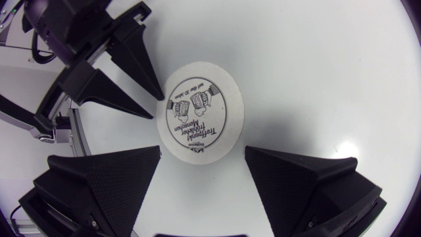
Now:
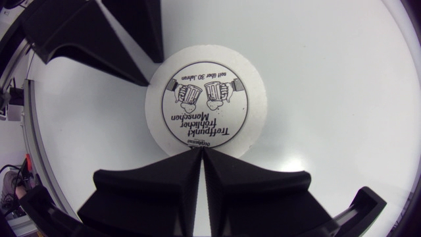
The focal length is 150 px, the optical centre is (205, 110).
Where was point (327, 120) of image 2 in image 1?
[326, 74]
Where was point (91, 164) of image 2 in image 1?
hidden
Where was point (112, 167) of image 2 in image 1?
hidden
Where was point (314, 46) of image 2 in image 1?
[290, 10]
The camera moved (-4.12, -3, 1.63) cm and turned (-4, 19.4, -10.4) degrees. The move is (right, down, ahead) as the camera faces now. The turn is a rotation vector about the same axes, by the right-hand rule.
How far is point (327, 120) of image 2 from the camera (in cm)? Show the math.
Match in image 1: (326, 74)
Lens distortion: too large to triangulate
Depth ≈ 10.0 cm
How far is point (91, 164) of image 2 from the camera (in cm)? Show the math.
Match in image 1: hidden, so can't triangulate
Depth ≈ 13.6 cm
